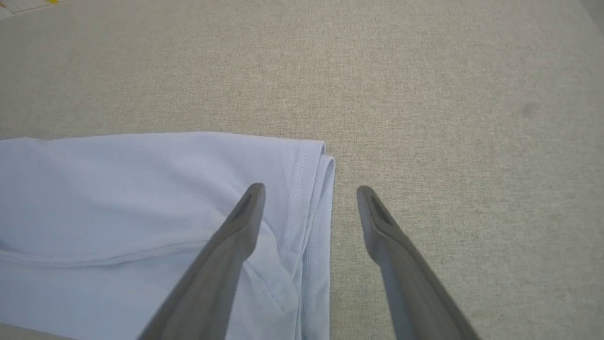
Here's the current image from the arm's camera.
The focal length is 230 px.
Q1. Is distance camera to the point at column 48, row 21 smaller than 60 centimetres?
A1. Yes

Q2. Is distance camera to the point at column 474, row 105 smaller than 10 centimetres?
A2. No

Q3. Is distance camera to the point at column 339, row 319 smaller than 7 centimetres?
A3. No

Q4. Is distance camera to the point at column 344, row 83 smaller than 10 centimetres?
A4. No

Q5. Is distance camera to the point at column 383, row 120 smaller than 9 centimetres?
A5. No

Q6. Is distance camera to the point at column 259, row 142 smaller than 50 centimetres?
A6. Yes

